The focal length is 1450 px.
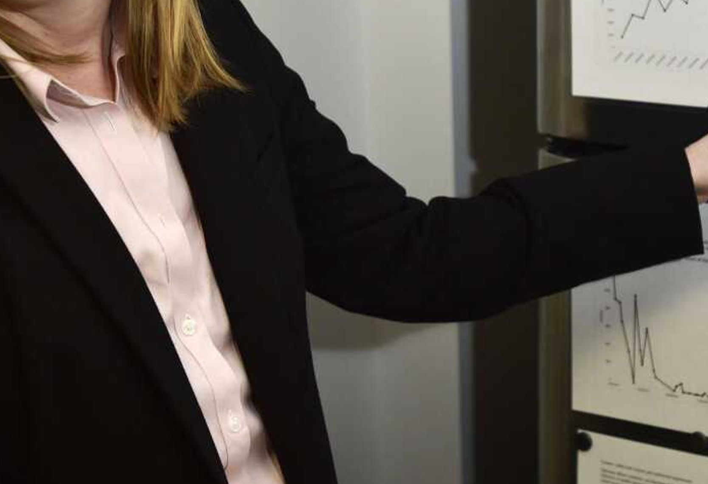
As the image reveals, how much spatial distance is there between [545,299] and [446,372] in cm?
45

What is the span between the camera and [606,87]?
4.72ft

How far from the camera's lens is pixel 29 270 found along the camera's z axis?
113 centimetres

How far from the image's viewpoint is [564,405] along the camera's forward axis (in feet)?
5.12

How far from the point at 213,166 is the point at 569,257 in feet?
1.22

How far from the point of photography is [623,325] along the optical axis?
149 cm

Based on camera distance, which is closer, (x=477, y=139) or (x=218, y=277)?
(x=218, y=277)

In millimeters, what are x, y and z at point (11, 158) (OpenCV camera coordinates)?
(-257, -64, 1129)

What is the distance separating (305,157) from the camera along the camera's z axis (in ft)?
4.72

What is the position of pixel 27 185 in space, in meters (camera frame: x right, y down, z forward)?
(-0.25, -0.04, 1.13)

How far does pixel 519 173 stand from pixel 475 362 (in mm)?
273

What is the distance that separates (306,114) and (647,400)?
1.51 feet

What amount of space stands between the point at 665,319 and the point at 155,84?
22.6 inches

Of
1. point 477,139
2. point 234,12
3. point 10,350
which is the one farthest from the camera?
point 477,139

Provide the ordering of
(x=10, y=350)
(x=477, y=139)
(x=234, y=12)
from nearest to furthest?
(x=10, y=350), (x=234, y=12), (x=477, y=139)

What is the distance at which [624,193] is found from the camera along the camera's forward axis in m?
1.39

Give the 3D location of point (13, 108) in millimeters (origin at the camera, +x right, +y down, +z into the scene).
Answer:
(-260, -104, 1144)

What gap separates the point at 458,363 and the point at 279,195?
0.66 m

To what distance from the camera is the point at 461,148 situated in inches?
73.8

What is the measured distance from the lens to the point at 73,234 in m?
1.14

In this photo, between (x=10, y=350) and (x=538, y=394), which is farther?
(x=538, y=394)

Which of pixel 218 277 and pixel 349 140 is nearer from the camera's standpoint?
pixel 218 277

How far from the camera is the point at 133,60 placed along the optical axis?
124 centimetres
